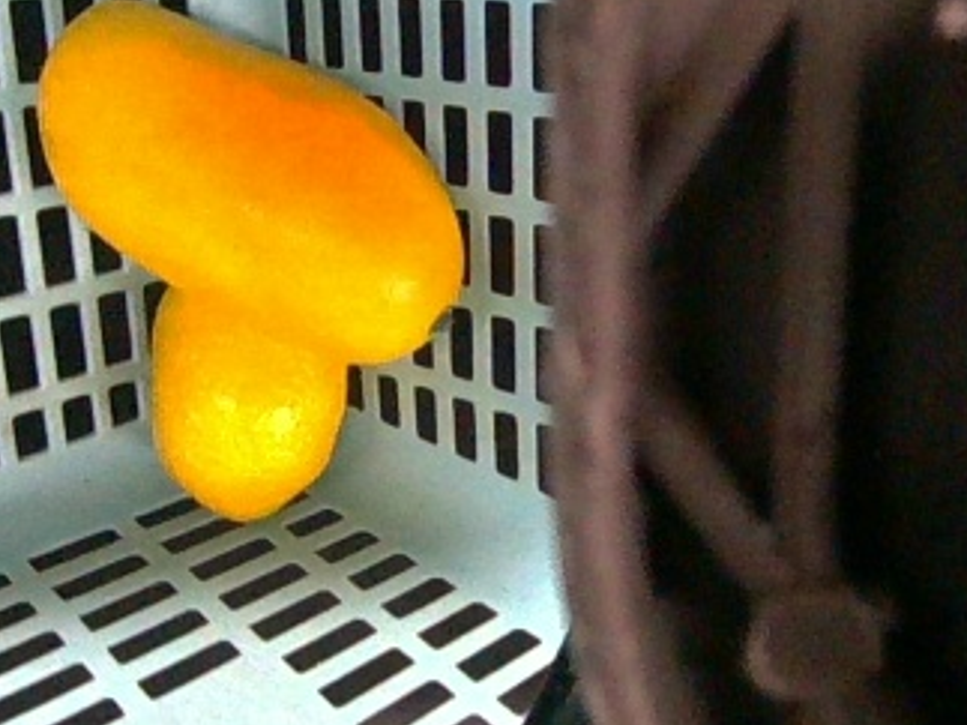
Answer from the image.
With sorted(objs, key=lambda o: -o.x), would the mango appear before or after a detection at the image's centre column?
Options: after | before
after
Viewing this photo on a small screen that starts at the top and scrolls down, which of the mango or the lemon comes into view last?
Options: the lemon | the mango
the lemon
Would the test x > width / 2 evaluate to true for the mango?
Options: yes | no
no
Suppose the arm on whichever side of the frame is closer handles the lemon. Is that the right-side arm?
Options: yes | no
no
